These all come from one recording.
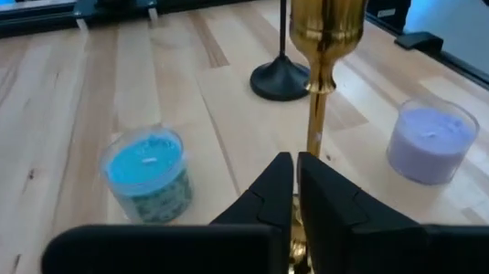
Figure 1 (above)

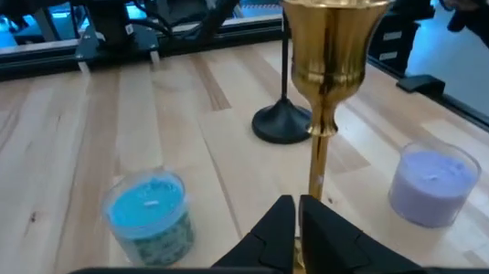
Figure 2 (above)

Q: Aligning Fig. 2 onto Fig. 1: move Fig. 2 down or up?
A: Up.
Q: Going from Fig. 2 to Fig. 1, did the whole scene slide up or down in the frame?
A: Up.
